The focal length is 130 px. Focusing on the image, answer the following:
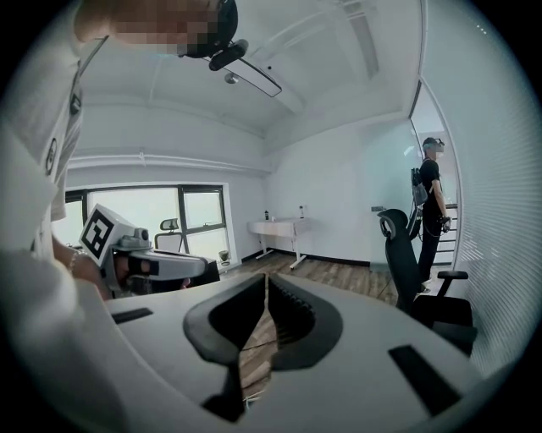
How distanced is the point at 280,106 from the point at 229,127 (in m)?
1.225

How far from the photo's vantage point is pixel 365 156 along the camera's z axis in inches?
65.15

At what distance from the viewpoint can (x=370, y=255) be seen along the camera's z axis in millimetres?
1779

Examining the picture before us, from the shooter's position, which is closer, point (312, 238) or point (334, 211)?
point (334, 211)

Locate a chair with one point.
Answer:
(406, 254)

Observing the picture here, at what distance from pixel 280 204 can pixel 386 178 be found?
2.108 metres

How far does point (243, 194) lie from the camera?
2.846m

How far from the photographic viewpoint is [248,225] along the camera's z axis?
2.859 meters

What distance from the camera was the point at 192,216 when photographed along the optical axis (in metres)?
2.299

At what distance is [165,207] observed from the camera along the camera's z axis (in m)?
1.950

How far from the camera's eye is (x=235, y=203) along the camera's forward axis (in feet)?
8.859

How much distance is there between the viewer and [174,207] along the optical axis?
2057 millimetres

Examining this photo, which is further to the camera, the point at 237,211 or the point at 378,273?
the point at 237,211

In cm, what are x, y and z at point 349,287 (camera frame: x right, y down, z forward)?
(107.4, 101.7, 144.7)

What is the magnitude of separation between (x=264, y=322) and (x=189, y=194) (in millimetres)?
2456

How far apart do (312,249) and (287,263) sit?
0.585 meters

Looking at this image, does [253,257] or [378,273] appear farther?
[253,257]

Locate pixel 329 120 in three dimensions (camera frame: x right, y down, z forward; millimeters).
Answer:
(1106, -1761, 1960)
